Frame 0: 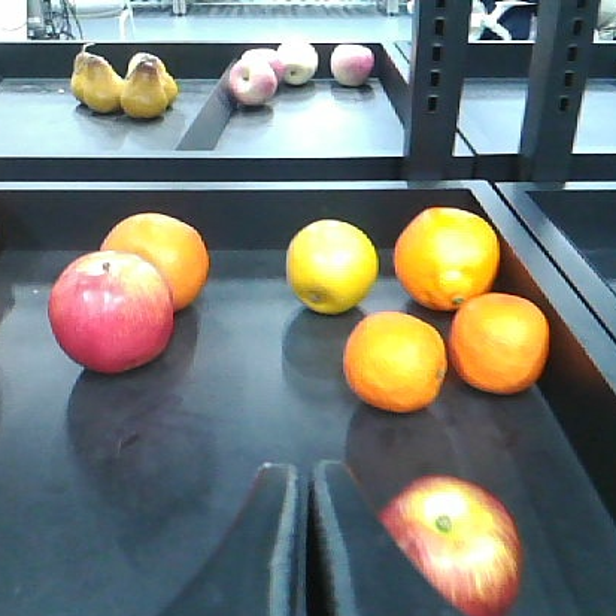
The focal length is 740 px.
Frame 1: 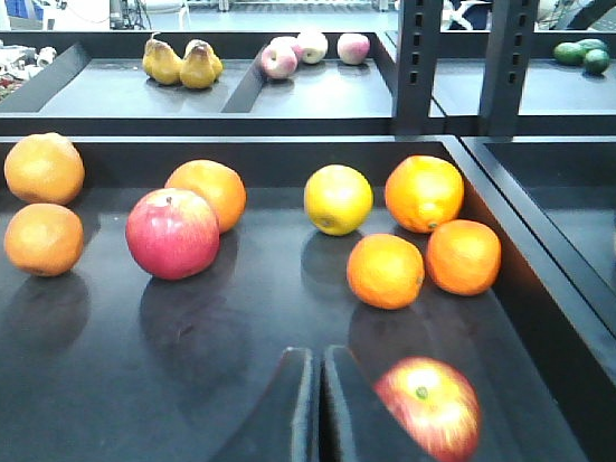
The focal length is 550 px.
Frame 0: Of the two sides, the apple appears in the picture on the left.
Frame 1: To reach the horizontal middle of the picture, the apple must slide right.
